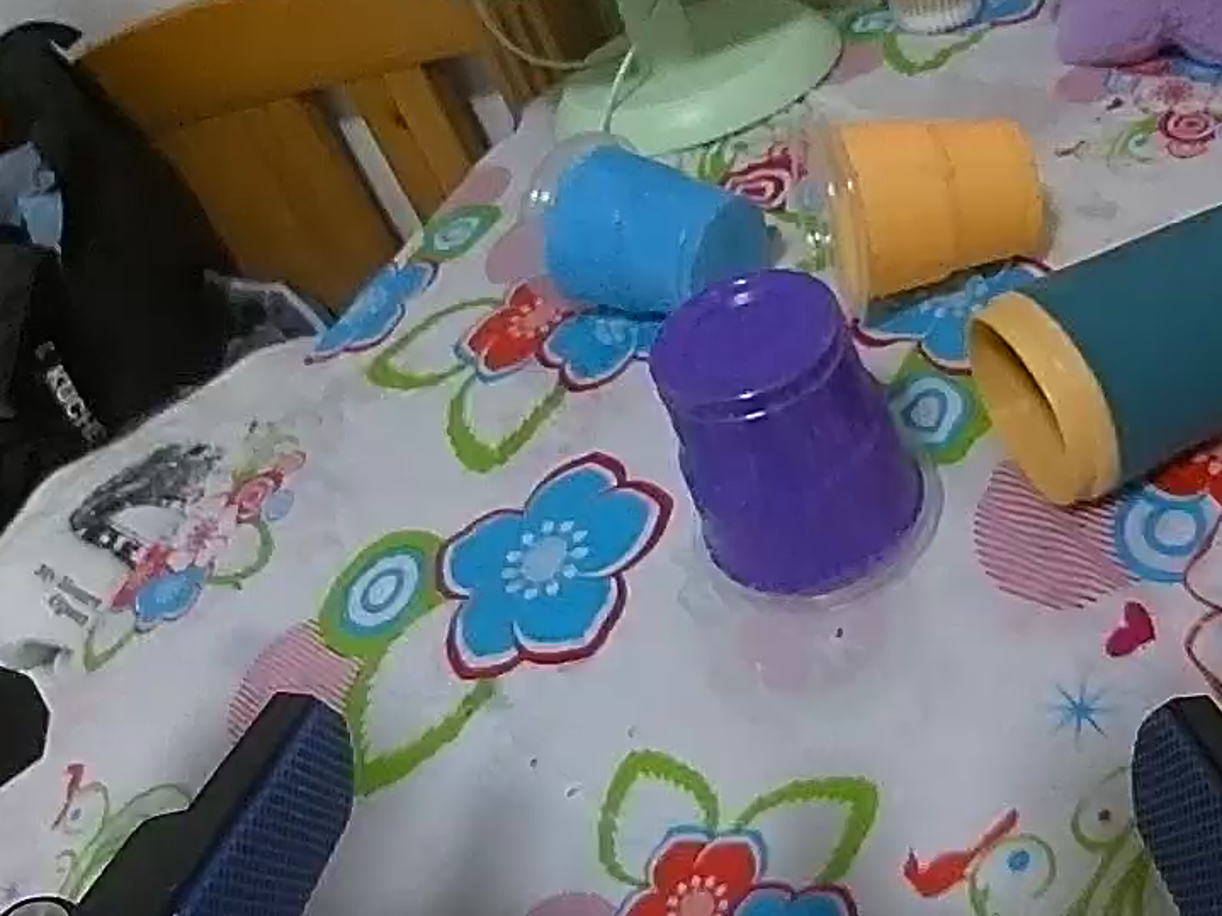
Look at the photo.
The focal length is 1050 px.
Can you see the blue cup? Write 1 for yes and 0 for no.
1
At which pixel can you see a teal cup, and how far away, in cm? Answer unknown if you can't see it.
column 1175, row 347, 27.0 centimeters
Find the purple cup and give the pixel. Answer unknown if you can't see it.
column 787, row 449
